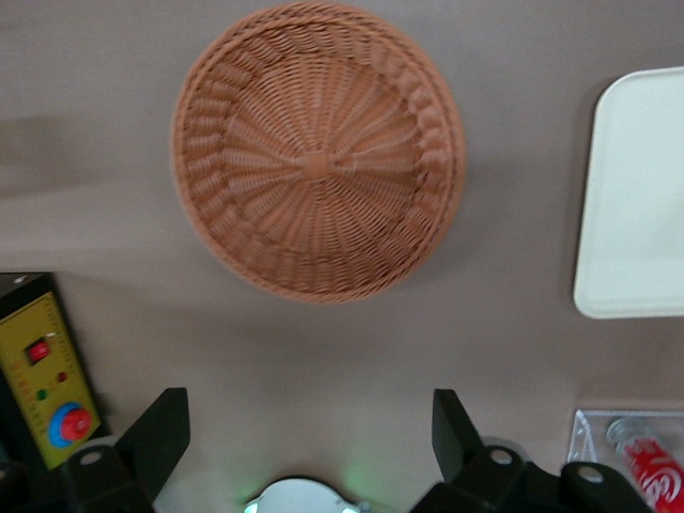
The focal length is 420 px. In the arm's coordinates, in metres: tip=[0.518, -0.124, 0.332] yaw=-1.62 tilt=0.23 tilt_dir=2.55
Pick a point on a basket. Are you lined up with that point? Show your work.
Basket: pixel (317, 160)
Where the gripper would land: (366, 206)
Error right in the picture ≈ -0.053 m
Error up in the picture ≈ 0.050 m
Picture right, in the arm's axes = (cos(yaw), sin(yaw)) = (cos(-1.62), sin(-1.62)) = (-0.049, -0.999)
Picture up, in the arm's axes = (-sin(yaw), cos(yaw)) = (0.999, -0.049)
Move = error right * picture right + error up * picture up = -0.053 * (-0.049, -0.999) + 0.050 * (0.999, -0.049) = (0.053, 0.050) m
Target = tip + move = (0.518, -0.124) + (0.053, 0.050) = (0.571, -0.074) m
Length of the move = sqrt(0.053^2 + 0.050^2) = 0.073 m
Lined up (within 0.02 m)? 0.073 >= 0.02, so no
